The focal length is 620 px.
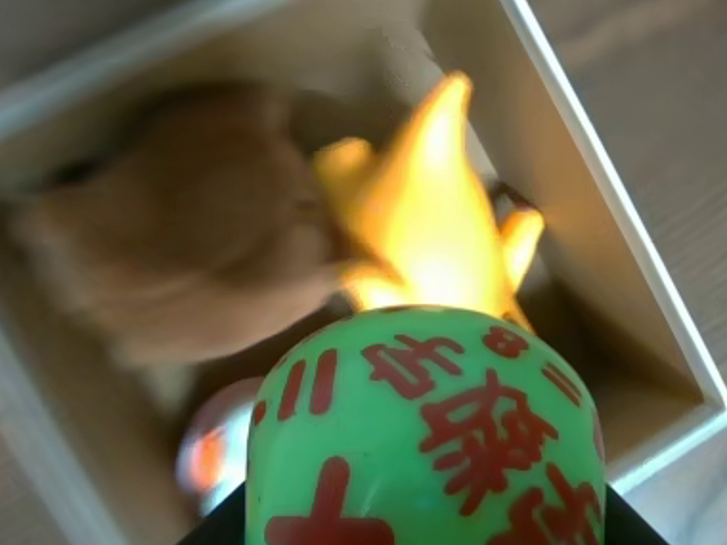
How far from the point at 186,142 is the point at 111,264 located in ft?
0.151

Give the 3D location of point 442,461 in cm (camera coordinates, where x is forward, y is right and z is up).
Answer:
(6.3, 0.8, -1.9)

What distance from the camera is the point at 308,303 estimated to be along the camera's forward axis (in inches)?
8.51

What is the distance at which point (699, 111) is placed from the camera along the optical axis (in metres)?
0.288

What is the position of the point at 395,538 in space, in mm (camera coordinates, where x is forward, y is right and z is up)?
(60, 3, -26)

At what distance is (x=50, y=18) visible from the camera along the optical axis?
27.4 cm

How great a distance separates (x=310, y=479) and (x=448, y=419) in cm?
1.6

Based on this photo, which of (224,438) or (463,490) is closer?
(463,490)

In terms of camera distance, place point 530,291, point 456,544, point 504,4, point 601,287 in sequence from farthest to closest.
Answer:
point 530,291 > point 601,287 > point 504,4 > point 456,544

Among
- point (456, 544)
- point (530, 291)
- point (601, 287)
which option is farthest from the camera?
point (530, 291)

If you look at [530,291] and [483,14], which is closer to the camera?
[483,14]

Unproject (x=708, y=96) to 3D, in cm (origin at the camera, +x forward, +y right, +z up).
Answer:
(28.9, 16.8, 8.6)

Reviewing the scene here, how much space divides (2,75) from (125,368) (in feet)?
0.437

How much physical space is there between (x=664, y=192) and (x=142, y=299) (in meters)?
0.236

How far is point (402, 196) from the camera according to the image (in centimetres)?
21.0

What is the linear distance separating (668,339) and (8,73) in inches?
10.97

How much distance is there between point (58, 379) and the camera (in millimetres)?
210

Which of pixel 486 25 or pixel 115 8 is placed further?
pixel 115 8

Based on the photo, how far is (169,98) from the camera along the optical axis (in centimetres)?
21.7

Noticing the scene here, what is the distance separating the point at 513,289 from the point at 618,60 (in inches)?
5.37

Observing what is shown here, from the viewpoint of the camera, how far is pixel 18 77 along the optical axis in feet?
0.897

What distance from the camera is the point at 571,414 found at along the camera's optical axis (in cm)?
7.1

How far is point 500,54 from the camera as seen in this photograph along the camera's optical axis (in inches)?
7.92
